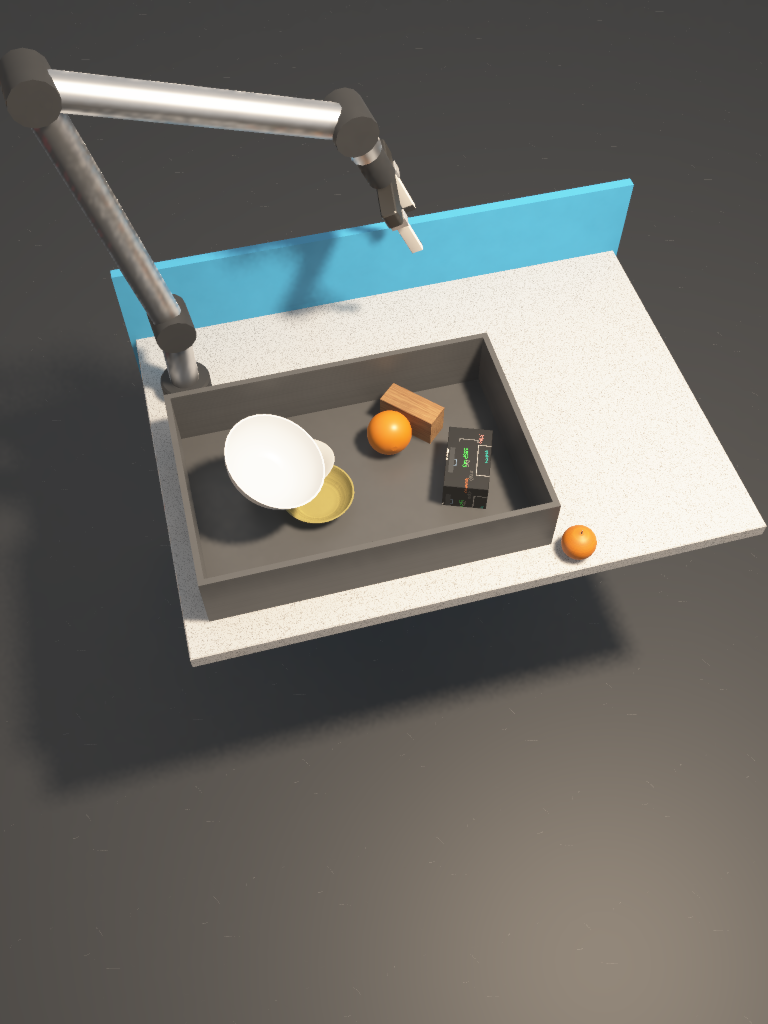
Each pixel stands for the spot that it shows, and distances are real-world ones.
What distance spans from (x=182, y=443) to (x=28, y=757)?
35.04 inches

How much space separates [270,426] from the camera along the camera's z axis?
1735mm

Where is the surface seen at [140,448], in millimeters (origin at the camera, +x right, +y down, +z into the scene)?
(-661, -172, 2759)

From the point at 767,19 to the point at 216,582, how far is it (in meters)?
3.505

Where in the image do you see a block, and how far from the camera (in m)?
[415, 411], 1.852 m

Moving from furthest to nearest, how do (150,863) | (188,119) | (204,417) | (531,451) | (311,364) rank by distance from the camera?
(150,863)
(311,364)
(204,417)
(531,451)
(188,119)

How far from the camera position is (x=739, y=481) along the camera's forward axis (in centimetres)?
184.2

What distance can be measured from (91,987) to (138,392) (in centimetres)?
154.2

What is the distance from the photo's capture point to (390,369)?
6.178 ft

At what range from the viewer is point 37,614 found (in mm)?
2479

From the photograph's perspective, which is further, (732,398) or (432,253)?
(732,398)

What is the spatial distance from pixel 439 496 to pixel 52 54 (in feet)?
9.483

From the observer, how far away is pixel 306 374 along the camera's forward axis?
1835 mm

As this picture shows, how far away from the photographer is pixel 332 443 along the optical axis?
1.887 meters

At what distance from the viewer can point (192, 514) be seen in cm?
168.4

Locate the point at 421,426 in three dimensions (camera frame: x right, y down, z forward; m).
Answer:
(0.069, -0.156, 1.859)

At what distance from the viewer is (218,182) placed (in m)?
3.368

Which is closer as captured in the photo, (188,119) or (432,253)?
(188,119)
